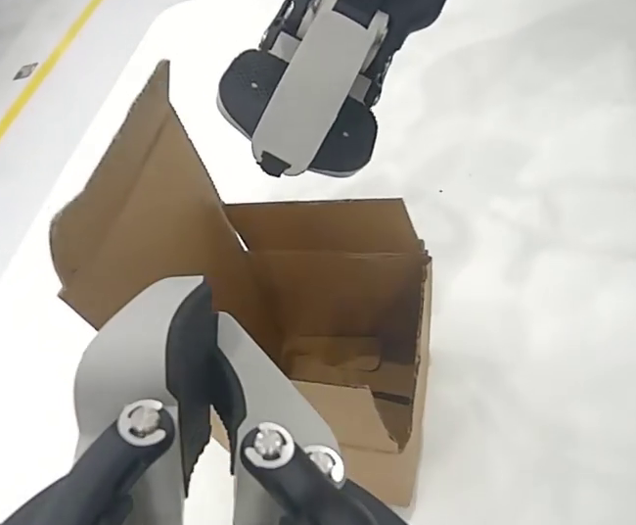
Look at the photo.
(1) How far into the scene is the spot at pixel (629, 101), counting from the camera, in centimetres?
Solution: 34.4 centimetres.
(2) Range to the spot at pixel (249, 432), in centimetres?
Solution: Close to 8.4 centimetres.
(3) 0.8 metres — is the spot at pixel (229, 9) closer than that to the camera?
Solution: Yes.
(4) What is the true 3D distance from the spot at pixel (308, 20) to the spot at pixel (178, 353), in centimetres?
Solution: The distance is about 12.6 centimetres.
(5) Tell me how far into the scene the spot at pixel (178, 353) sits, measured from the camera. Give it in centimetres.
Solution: About 9.3 centimetres from the camera.
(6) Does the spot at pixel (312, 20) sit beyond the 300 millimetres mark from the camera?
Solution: No.
